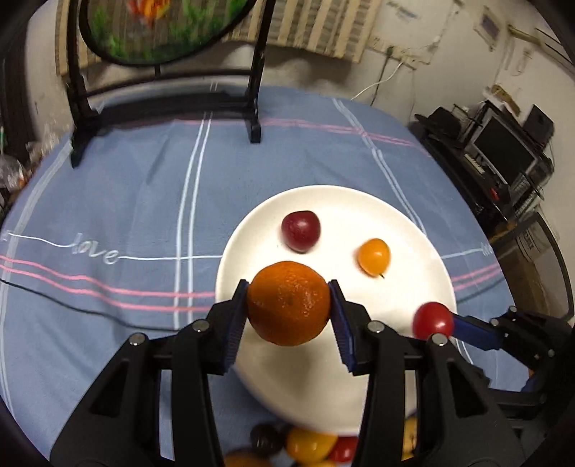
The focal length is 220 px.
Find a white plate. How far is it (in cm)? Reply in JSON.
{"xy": [406, 230], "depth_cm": 24.9}
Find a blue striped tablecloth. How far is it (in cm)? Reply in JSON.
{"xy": [125, 200], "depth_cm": 21.7}
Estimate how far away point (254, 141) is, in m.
0.342
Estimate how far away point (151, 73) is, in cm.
25.1
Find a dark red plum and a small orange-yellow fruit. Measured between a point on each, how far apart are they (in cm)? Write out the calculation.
Dark red plum: at (300, 231), depth: about 20.3 cm
Small orange-yellow fruit: at (373, 256), depth: about 20.9 cm
Difference in the image plane: about 7.9 cm
Depth difference = 20.9 - 20.3 = 0.6 cm
Distance = sqrt(difference in the image plane^2 + depth difference^2) = sqrt(7.9^2 + 0.6^2) = 7.9 cm
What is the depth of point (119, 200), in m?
0.216
